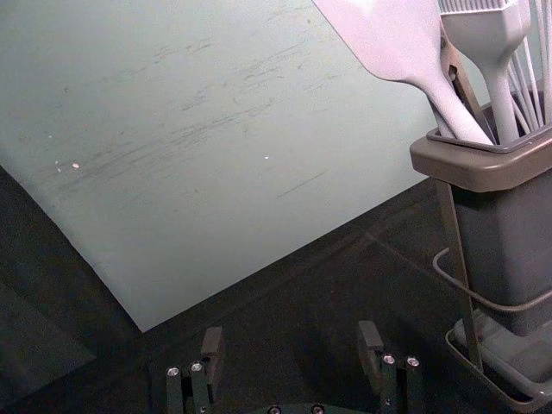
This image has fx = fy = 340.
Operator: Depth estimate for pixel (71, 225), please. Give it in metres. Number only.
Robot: 0.606
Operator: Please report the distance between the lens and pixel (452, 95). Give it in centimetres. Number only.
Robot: 17.6
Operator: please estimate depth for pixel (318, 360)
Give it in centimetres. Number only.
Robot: 30.3
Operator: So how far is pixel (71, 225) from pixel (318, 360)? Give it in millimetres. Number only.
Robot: 517
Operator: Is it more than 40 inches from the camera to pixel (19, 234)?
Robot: nope
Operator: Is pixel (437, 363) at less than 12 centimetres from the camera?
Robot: nope
